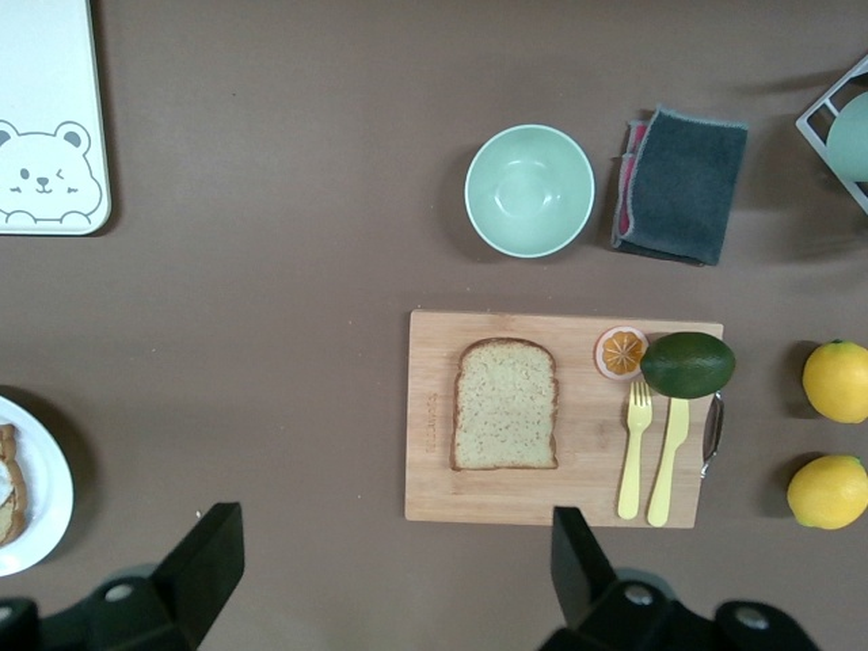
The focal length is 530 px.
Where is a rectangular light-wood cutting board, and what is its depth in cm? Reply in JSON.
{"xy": [441, 494], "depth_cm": 58.6}
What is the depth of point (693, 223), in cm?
52.1
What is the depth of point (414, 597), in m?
0.62
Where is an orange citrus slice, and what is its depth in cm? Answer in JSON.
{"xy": [619, 349], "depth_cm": 54.9}
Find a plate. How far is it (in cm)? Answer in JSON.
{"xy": [44, 464], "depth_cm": 56.9}
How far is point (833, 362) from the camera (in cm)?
52.8
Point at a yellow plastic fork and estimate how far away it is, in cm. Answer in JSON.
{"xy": [640, 412], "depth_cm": 55.6}
